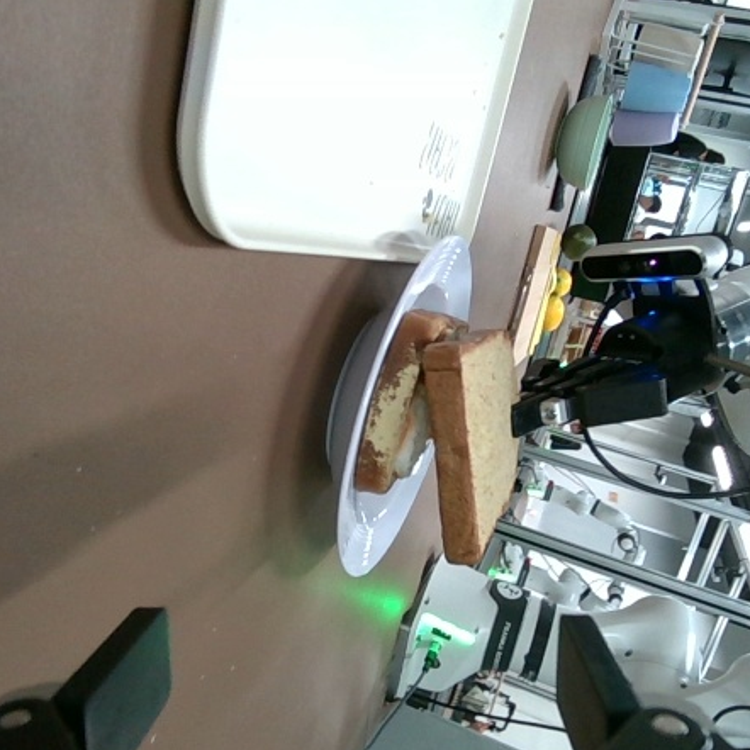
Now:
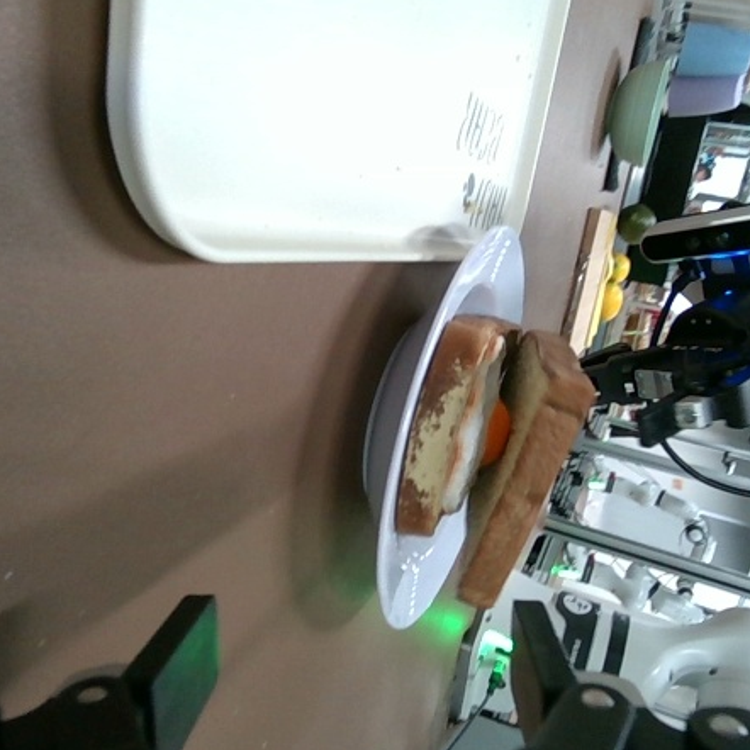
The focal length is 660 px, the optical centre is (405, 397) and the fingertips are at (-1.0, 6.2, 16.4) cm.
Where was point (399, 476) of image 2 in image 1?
[360, 438]
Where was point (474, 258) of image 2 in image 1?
[429, 261]
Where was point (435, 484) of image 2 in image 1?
[389, 446]
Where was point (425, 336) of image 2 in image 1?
[386, 323]
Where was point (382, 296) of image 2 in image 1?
[351, 289]
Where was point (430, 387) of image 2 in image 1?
[389, 364]
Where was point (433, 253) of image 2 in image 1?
[395, 255]
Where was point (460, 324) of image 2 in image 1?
[416, 315]
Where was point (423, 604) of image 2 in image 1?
[374, 558]
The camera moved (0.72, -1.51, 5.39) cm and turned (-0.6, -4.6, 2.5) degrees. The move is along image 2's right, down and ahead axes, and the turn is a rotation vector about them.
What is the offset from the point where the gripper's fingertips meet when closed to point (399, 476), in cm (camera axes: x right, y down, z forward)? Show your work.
Match in image 1: (360, 438)
Lens distortion: small
Corrected for the turn = (360, 438) rotated by (0.6, 4.6, -2.5) degrees = (415, 432)
Shift in y = 432 - 476 = -44 px
Pixels from centre = 432 - 397 = 35 px
Depth = (focal length * move down - pixels from centre * move ahead) / shift = (660 * (-1.51) - 35 * 5.39) / (-44) = (-996.6 - 188.65) / (-44) = -1185.25 / (-44) = 26.9 cm
Right of the camera = (x - centre x) * depth / focal length = (399 - 405) * 26.9 / 660 = -0.2 cm
Down from the camera = (y - centre y) * depth / focal length = (476 - 397) * 26.9 / 660 = 3.2 cm
Offset = (right, down, depth) - fingertips = (-0.2, 3.2, 26.9) - (-1.0, 6.2, 16.4) = (0.8, -3.0, 10.5) cm
Would the fingertips close on that exact spot? no
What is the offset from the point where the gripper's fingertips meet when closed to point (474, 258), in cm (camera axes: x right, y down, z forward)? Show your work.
Match in image 1: (429, 261)
Lens distortion: small
Corrected for the turn = (429, 261) rotated by (0.6, 4.6, -2.5) degrees = (476, 251)
Shift in y = 251 - 258 = -7 px, too small to triangulate
Depth ~ 29.5 cm
Right of the camera = (x - centre x) * depth / focal length = (474 - 405) * 29.5 / 660 = 3.1 cm
Down from the camera = (y - centre y) * depth / focal length = (258 - 397) * 29.5 / 660 = -6.2 cm
Offset = (right, down, depth) - fingertips = (3.1, -6.2, 29.5) - (-1.0, 6.2, 16.4) = (4.1, -12.4, 13.1) cm
Would the fingertips close on that exact spot? no
